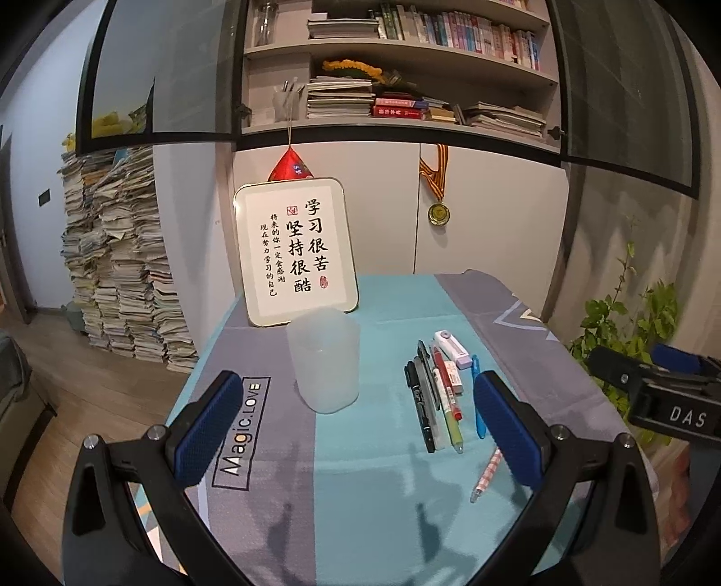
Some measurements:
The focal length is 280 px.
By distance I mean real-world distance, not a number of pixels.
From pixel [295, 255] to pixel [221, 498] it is 36.7 centimetres.
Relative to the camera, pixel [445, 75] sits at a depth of 74.5 centimetres.
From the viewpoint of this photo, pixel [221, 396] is 8.5 centimetres away.
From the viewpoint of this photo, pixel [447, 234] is 76.4 centimetres away.
